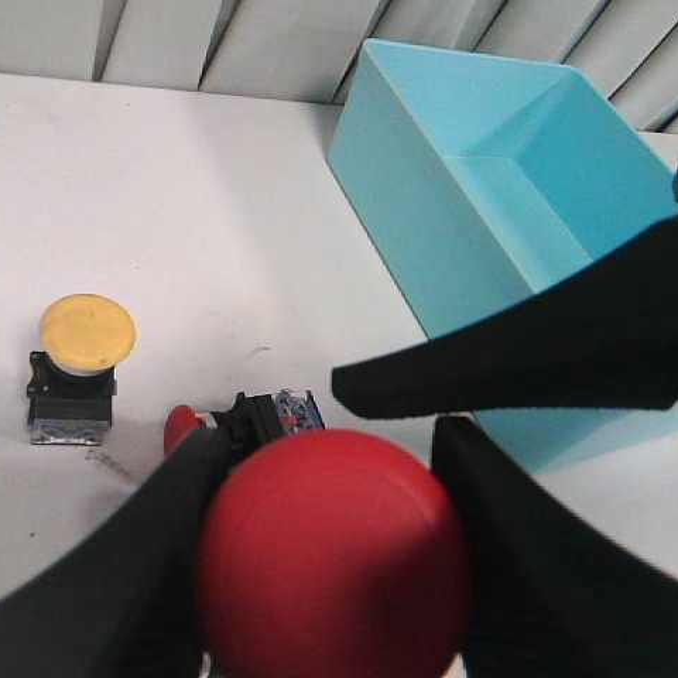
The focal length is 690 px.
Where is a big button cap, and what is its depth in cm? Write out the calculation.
Position in the image: (332, 560)
Opposite edges: (198, 553), (465, 553)
Size in the image = 465 − 198 = 267 px
True size ≈ 3.7 cm
Depth = focal length × true size ÷ size in the image = 690 × 3.7 ÷ 267 = 9.6 cm
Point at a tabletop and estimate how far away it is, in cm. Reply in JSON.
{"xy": [62, 184], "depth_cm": 41.9}
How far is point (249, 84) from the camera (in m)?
0.536
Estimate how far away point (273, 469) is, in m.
0.099
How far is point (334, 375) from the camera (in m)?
0.147
